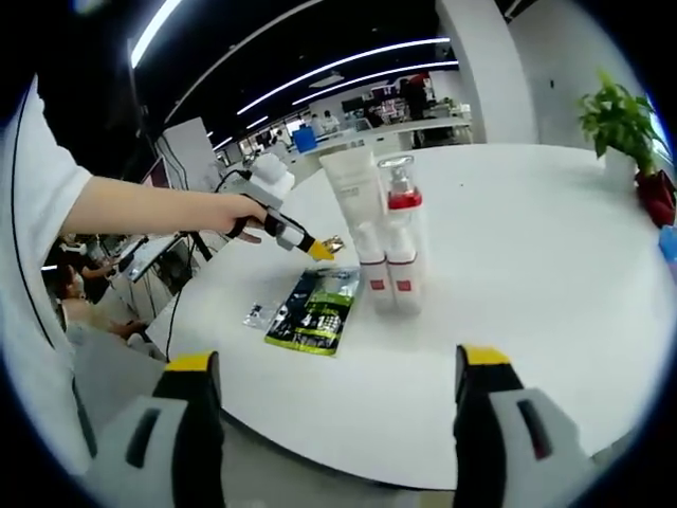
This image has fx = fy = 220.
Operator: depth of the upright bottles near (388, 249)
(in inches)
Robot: roughly 8.1in
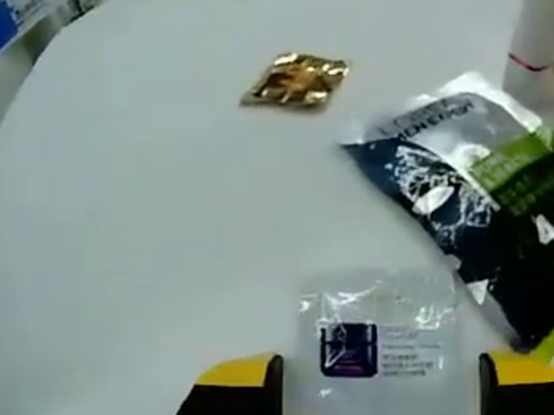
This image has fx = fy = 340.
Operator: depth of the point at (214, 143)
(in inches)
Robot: roughly 8.3in
